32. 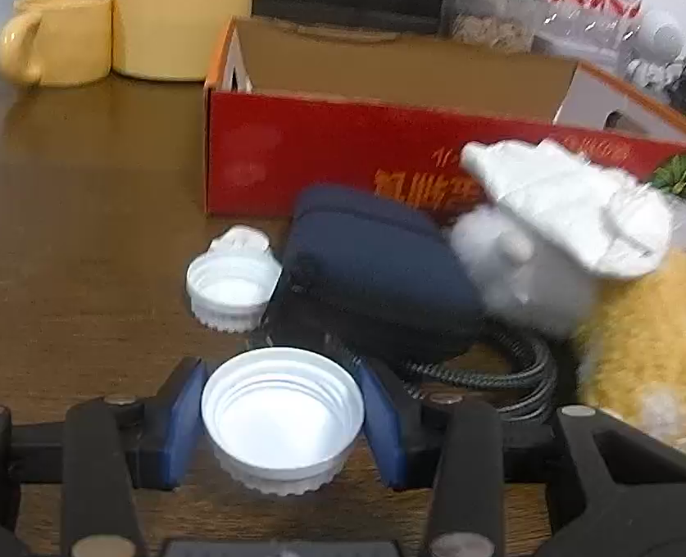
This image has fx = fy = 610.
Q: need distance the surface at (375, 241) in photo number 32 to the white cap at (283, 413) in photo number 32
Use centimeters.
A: 9.6 cm
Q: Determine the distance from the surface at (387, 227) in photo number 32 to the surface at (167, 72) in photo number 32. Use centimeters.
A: 37.1 cm
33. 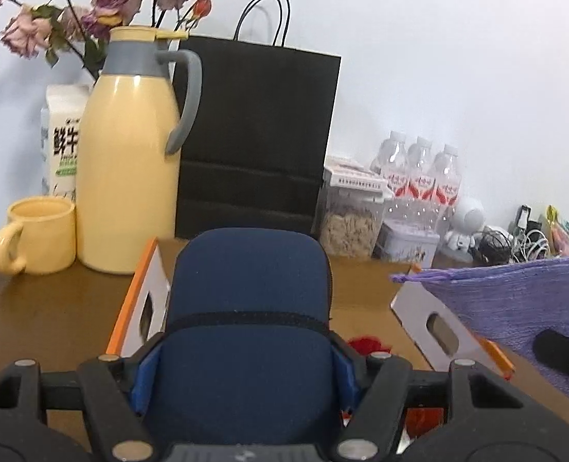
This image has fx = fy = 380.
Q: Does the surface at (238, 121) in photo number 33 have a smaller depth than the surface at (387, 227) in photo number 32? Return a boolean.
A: False
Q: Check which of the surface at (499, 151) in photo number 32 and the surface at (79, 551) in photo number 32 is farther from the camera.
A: The surface at (499, 151) in photo number 32
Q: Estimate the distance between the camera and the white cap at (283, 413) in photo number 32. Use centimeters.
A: 14.3 cm
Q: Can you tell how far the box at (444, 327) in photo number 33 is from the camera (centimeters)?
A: 38.8 cm
